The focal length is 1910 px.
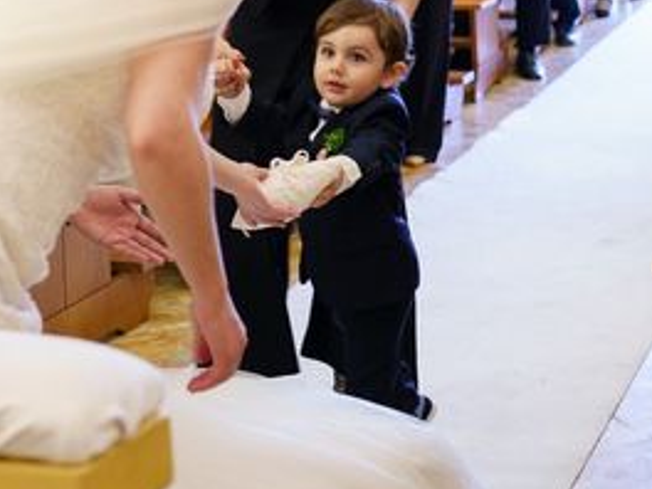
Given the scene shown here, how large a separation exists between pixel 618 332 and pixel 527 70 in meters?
4.35

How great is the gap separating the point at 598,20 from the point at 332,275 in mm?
8305

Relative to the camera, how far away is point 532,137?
808 cm

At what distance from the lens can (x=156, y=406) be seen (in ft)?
4.62

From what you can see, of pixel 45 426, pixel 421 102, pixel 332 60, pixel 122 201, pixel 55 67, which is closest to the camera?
pixel 45 426

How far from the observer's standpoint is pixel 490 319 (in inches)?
214

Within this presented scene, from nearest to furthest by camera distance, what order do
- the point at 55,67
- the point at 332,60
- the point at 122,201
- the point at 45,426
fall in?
the point at 45,426 → the point at 55,67 → the point at 122,201 → the point at 332,60

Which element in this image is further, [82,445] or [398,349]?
[398,349]

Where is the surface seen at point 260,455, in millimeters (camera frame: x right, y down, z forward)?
(-85, 274, 2494)

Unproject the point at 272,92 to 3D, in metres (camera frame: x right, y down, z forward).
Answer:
(-0.12, -0.33, 4.18)

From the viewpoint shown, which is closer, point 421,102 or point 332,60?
point 332,60

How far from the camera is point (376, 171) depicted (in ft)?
12.5

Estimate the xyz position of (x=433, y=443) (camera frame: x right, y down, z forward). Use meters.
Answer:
(0.16, 0.29, 2.86)

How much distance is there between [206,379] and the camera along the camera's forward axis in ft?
8.63

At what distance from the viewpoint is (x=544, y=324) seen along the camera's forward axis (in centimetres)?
541

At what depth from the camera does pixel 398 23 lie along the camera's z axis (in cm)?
392

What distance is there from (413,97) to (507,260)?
1.45 m

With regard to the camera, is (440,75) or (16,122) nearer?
(16,122)

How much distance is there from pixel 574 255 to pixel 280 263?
210 cm

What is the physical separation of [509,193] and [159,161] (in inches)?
188

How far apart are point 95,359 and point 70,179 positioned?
101 centimetres

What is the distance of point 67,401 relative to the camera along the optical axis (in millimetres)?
1332

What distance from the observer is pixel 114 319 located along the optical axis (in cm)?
534
